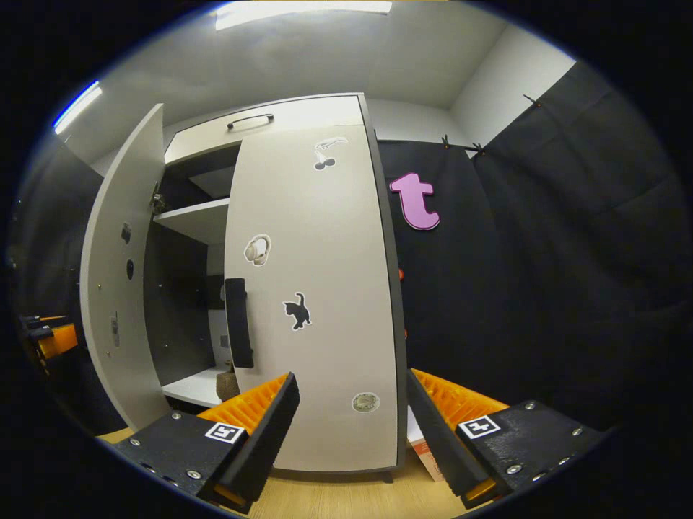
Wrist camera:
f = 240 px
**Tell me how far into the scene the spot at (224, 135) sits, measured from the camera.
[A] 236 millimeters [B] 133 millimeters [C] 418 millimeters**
C

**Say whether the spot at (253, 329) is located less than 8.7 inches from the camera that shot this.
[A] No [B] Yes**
A

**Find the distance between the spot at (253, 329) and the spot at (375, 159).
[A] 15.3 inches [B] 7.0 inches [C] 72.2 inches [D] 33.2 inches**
A

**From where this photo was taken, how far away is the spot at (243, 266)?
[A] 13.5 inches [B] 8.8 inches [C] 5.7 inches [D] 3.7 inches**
A

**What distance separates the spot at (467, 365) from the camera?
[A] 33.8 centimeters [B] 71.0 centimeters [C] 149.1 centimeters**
B

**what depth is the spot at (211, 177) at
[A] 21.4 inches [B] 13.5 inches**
A

